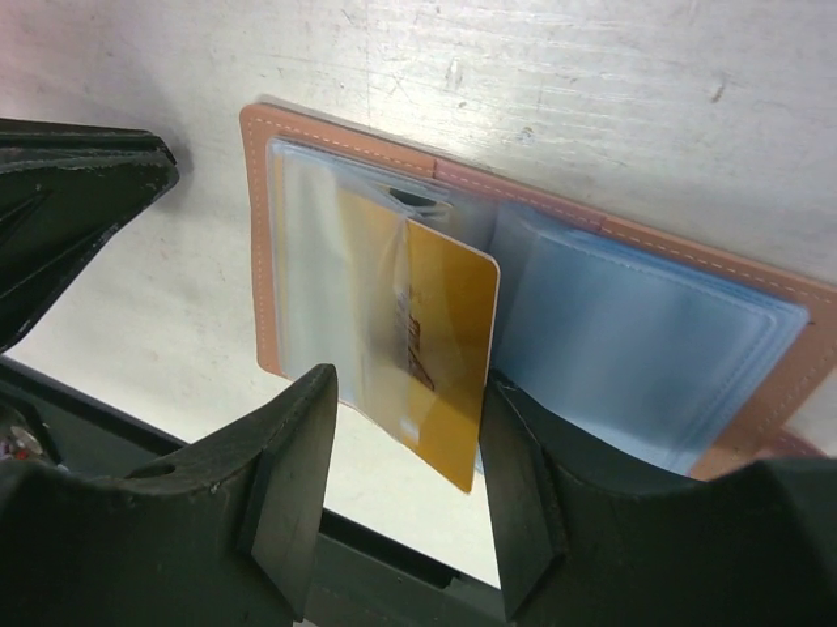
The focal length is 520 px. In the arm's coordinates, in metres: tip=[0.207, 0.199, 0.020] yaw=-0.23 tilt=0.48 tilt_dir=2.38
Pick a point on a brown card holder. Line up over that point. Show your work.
Brown card holder: pixel (806, 365)
Spot straight below the gripper: (408, 371)
Gap right in the image ≈ 0.094 m
Gap up in the image ≈ 0.024 m
Image right, in the arm's axes = (cos(yaw), sin(yaw)) = (cos(-0.23), sin(-0.23)) = (0.974, -0.228)
Image up, in the arm's axes = (-sin(yaw), cos(yaw)) = (0.228, 0.974)
Move = gap right × image right + gap up × image up = 0.094 × (0.974, -0.228) + 0.024 × (0.228, 0.974) = (0.097, 0.002) m
Target = tip + move = (0.207, 0.199) + (0.097, 0.002) = (0.304, 0.201) m
Length of the move = √(0.097² + 0.002²) = 0.097 m
Lined up to begin with (within 0.02 m)? 0.097 ≥ 0.02, so no
